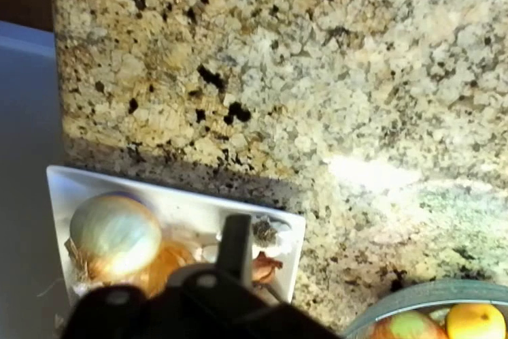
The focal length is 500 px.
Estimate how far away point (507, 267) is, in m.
0.528
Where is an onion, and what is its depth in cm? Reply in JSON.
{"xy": [115, 234], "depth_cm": 48.2}
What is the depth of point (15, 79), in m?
1.202
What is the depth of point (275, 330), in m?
0.091
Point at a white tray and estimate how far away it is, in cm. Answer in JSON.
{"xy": [194, 210], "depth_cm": 52.3}
